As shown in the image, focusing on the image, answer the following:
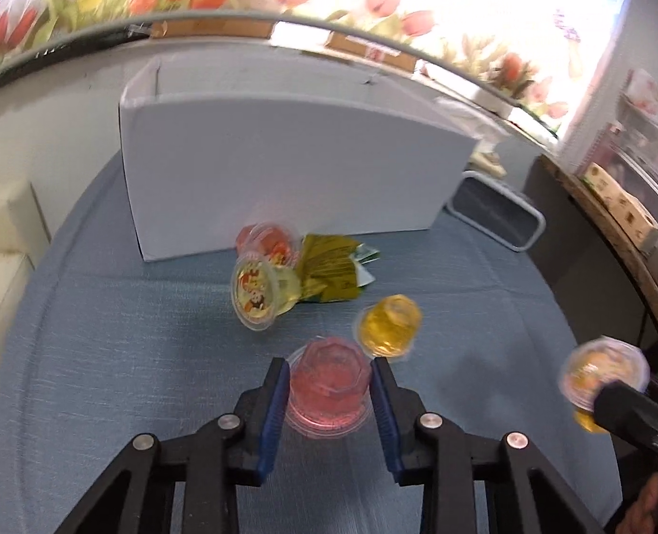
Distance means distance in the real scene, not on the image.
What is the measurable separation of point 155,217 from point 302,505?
0.628 feet

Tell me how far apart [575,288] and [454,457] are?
1402 millimetres

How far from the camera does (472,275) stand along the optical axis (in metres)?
0.281

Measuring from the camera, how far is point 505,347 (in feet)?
0.735

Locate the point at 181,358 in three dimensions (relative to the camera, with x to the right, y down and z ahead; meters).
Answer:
(-0.087, 0.052, 0.149)

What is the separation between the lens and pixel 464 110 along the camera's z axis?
0.321 meters

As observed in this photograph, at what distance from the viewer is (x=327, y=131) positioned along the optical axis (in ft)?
0.574

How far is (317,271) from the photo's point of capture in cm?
19.2

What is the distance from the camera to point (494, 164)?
1.164ft

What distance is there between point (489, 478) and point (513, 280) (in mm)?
298

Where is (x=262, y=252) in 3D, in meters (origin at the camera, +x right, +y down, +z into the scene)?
(-0.043, -0.010, 0.188)

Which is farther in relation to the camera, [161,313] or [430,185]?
[430,185]

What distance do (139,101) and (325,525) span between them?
9.40 inches

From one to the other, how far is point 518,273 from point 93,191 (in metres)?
0.501

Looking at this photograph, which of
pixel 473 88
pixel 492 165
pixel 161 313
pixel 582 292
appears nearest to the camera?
pixel 161 313

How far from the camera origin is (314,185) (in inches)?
8.11

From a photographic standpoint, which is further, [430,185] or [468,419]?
[430,185]

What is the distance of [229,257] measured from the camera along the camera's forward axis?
0.213 meters

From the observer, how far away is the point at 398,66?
22.41 inches

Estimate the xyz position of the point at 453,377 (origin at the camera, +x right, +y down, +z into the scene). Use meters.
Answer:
(0.091, 0.079, 0.189)

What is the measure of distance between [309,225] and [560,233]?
3.340ft

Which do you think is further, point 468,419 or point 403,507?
point 468,419

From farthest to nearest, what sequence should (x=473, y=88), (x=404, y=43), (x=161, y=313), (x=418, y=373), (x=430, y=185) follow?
(x=473, y=88) → (x=404, y=43) → (x=430, y=185) → (x=418, y=373) → (x=161, y=313)
